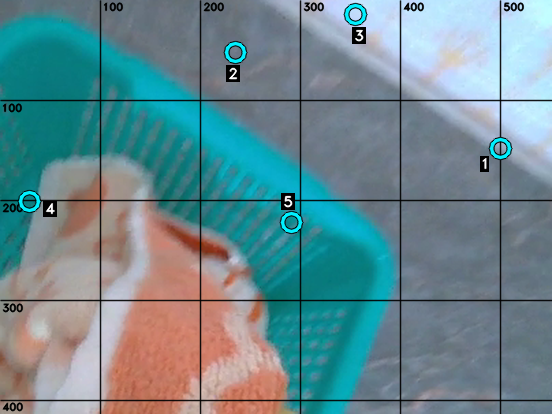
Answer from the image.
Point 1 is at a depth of 56.4 cm.
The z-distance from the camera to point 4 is 35.6 cm.
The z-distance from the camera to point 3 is 54.1 cm.
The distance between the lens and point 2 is 47.7 cm.
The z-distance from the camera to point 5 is 33.5 cm.
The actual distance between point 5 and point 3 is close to 29.3 cm.
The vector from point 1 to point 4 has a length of 45.0 cm.
